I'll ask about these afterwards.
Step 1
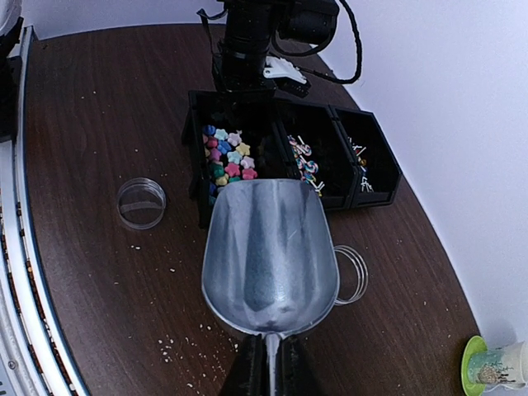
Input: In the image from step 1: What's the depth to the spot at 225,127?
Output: The depth is 428 millimetres.
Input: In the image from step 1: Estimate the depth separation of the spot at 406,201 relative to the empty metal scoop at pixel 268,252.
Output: That's about 443 millimetres.
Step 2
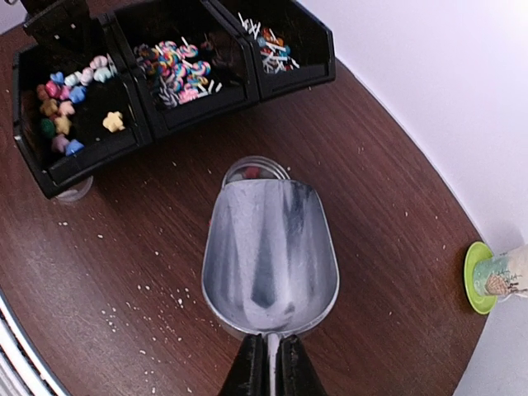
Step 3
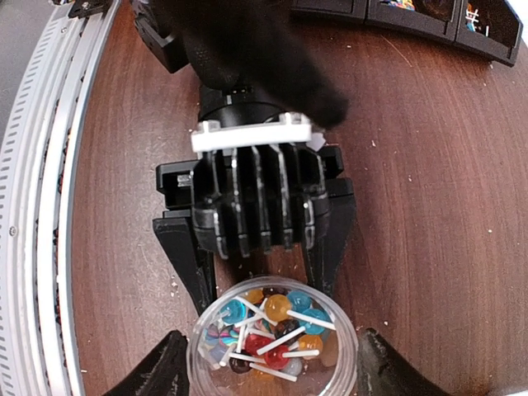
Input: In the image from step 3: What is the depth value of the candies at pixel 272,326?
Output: It's 138 millimetres away.
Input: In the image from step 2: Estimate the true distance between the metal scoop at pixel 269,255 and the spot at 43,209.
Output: It's about 317 millimetres.
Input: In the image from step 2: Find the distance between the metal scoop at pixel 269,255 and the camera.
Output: The camera is 122 millimetres from the metal scoop at pixel 269,255.
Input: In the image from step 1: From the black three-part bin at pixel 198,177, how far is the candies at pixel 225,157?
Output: Roughly 83 millimetres in a straight line.
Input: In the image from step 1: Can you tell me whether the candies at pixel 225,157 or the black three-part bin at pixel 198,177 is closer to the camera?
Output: The black three-part bin is closest.
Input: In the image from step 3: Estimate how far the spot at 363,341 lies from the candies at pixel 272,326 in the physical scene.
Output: They're about 63 millimetres apart.
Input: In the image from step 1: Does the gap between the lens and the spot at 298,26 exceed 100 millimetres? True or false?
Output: true
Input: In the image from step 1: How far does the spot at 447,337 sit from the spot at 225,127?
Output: 600 millimetres
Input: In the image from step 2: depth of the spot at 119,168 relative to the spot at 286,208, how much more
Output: Around 182 millimetres, I think.
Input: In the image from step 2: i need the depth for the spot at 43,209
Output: About 270 millimetres.
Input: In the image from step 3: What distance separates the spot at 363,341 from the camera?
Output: 87 millimetres.
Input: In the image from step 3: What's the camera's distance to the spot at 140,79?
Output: Around 255 millimetres.
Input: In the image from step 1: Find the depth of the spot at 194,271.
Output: About 331 millimetres.
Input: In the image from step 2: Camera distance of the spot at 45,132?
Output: Somewhere near 228 millimetres.
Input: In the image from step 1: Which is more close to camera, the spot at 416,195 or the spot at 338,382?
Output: The spot at 338,382, by the look of it.
